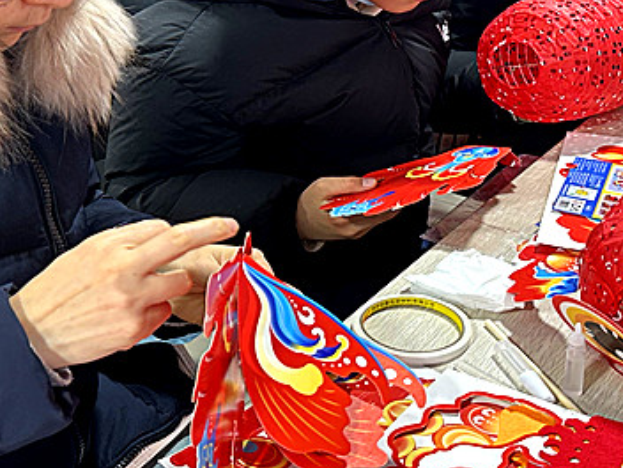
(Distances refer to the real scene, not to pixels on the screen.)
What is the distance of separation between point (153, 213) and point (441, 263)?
0.38m

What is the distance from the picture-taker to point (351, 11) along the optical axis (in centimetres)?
136

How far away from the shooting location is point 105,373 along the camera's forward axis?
1.16 metres

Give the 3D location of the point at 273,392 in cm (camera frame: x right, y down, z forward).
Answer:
(-3, 11, 78)

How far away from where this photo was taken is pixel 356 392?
87 centimetres

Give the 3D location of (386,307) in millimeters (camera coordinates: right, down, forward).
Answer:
(72, 69, 1034)

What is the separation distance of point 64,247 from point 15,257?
6cm

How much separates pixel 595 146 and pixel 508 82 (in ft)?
0.44

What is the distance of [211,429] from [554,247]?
0.51 meters

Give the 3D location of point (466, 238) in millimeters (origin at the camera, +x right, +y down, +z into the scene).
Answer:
(167, 4, 1161)

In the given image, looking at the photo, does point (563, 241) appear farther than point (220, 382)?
Yes

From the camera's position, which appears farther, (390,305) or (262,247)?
(262,247)

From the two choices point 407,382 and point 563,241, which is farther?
point 563,241

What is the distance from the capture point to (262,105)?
1332 millimetres

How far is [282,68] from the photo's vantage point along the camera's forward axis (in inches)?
51.9

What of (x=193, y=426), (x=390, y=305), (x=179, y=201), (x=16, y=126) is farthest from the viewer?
(x=179, y=201)

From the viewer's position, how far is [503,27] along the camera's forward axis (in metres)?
1.34

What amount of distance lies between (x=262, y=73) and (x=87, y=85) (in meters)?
0.40

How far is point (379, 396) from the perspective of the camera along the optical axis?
2.87ft

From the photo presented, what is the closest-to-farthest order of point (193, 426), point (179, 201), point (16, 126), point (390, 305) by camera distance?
point (193, 426)
point (16, 126)
point (390, 305)
point (179, 201)

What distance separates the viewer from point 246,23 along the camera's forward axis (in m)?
1.29

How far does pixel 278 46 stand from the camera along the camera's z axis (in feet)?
4.29

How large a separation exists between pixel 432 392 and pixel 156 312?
0.27m
